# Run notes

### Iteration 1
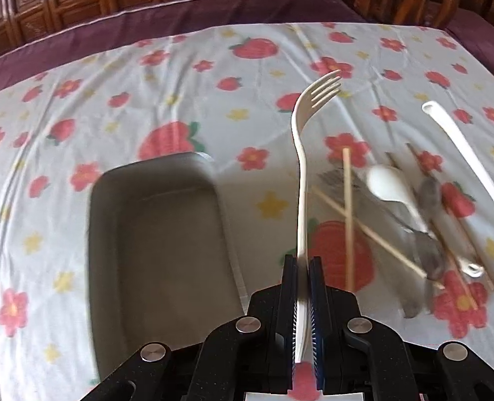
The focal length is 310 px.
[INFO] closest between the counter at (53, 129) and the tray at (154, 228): The tray.

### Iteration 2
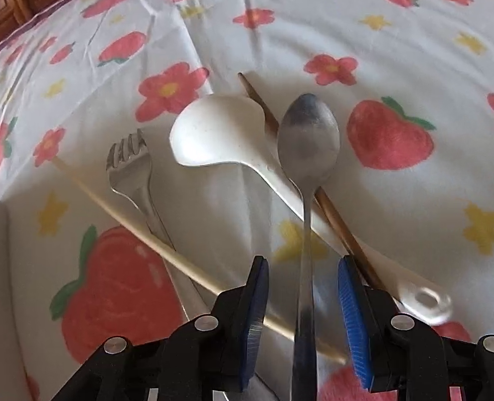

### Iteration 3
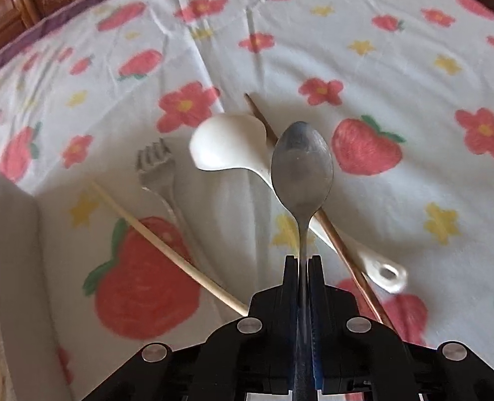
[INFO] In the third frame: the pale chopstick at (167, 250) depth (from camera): 18.6 cm.

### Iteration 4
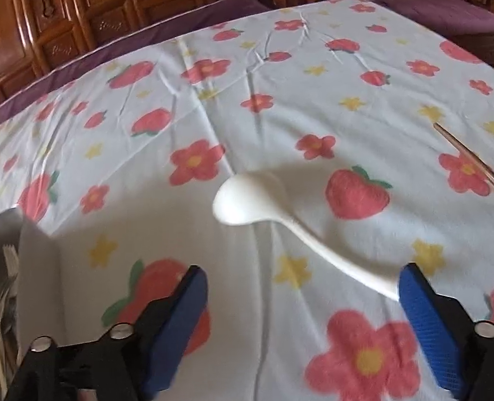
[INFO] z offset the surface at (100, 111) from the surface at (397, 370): 23.9 cm.
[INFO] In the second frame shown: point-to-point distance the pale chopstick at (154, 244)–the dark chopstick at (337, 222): 8.7 cm.
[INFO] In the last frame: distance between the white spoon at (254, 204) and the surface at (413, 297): 13.4 cm.
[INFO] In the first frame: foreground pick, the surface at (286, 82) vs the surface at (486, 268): The surface at (486, 268).
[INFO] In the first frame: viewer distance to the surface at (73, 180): 34.1 cm.
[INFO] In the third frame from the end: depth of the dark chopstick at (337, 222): 13.0 cm.
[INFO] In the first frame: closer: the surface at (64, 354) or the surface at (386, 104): The surface at (64, 354).
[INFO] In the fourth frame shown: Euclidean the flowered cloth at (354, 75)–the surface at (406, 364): 31.2 cm.
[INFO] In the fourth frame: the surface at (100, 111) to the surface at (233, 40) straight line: 23.1 cm.
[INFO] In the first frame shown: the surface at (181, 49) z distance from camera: 49.5 cm.
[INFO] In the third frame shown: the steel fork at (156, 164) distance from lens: 20.9 cm.
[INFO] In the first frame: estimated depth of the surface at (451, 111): 38.0 cm.
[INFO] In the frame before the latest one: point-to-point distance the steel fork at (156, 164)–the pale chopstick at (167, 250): 6.2 cm.
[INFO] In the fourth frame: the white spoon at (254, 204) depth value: 21.3 cm.
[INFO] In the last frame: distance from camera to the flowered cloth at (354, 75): 32.7 cm.
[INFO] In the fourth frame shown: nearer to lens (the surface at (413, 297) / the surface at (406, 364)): The surface at (413, 297).
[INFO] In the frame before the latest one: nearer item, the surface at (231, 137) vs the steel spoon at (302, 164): The steel spoon at (302, 164).
